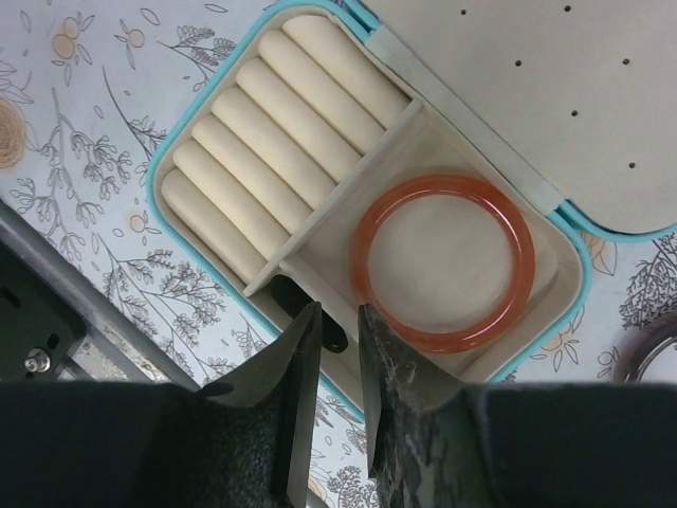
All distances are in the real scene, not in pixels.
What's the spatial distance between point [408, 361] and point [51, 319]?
Looks like 22.7 centimetres.

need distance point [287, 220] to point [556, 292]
Around 11.0 centimetres.

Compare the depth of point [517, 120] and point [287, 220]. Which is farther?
Point [287, 220] is the more distant one.

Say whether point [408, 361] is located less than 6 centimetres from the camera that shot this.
No

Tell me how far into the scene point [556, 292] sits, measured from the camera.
Maybe 16.3 centimetres.

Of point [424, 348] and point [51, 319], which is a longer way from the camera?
Point [51, 319] is deeper.

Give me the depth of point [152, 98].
Estimated at 20.0 centimetres.

